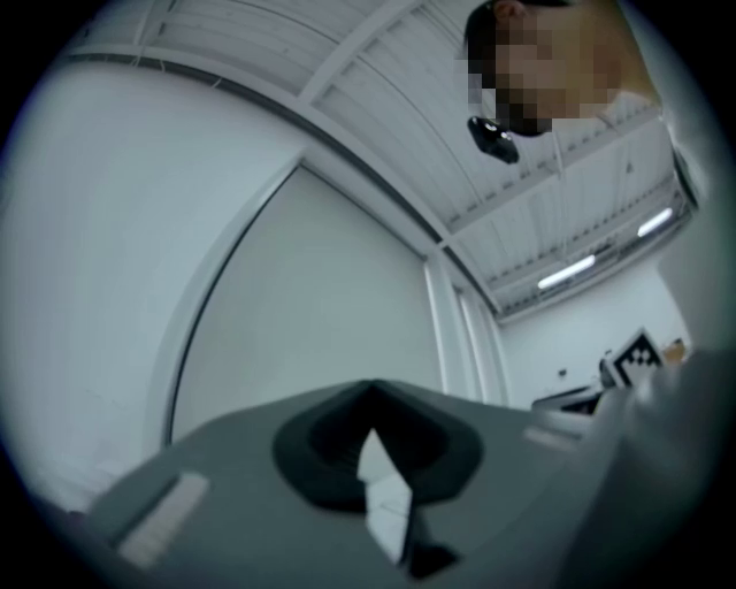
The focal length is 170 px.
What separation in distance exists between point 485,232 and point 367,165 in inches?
64.53

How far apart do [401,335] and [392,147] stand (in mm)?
1490

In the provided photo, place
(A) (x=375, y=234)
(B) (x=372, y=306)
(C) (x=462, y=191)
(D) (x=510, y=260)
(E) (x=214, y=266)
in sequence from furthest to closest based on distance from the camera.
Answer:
(D) (x=510, y=260) > (C) (x=462, y=191) > (A) (x=375, y=234) > (B) (x=372, y=306) > (E) (x=214, y=266)

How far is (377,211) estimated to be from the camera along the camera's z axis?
140.7 cm

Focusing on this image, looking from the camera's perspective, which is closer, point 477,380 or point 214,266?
point 214,266

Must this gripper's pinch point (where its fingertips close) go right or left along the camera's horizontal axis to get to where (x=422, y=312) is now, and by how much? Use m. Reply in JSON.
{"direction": "right", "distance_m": 0.431}

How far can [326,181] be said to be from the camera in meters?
1.132

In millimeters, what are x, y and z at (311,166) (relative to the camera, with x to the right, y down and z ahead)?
(-405, -917, 1043)

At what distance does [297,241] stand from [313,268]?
0.156m

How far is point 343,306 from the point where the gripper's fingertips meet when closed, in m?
0.696

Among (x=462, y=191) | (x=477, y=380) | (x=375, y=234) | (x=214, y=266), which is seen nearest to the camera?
(x=214, y=266)

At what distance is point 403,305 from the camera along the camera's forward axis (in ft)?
3.852

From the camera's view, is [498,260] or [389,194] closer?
[389,194]

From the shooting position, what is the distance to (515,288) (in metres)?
2.860

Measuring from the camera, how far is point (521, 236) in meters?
1.855

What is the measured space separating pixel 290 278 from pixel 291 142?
2.904 feet

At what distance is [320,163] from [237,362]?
1310 millimetres

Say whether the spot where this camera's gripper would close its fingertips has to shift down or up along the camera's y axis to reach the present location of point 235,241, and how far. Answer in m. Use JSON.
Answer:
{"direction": "up", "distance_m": 0.254}

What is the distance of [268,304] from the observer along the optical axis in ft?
1.828

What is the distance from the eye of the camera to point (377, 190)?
4.199ft

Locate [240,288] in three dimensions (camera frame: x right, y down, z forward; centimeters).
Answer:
(-42.4, -2.0, 50.6)

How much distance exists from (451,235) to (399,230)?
626 mm

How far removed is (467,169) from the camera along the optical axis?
128.5 cm

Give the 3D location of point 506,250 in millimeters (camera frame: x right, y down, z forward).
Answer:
(2016, -641, 2086)

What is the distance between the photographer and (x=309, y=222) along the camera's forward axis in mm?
859

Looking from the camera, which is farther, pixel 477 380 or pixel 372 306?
pixel 477 380

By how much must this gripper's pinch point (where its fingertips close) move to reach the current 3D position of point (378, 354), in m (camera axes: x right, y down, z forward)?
(0.047, 0.246, 0.715)
